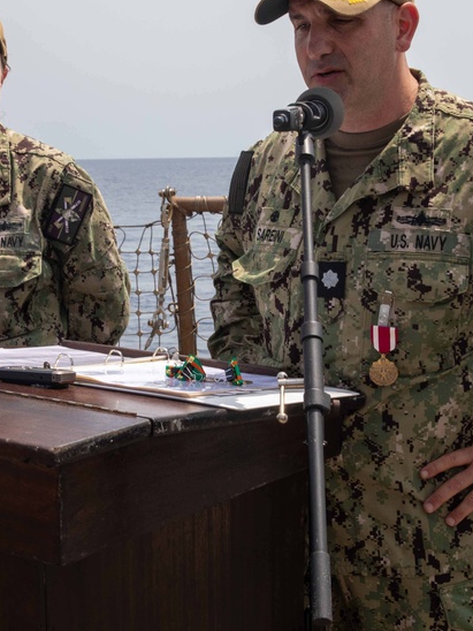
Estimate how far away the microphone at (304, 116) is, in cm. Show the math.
Edges: (273, 113), (343, 113)
Physical size across the line of sight ≈ 9.9 cm
Size in pixels = 343 − 273 = 70 px
Focal length ≈ 1130 px
Distance = focal length × physical size ÷ size in pixels = 1130 × 9.9 ÷ 70 = 159.8 cm
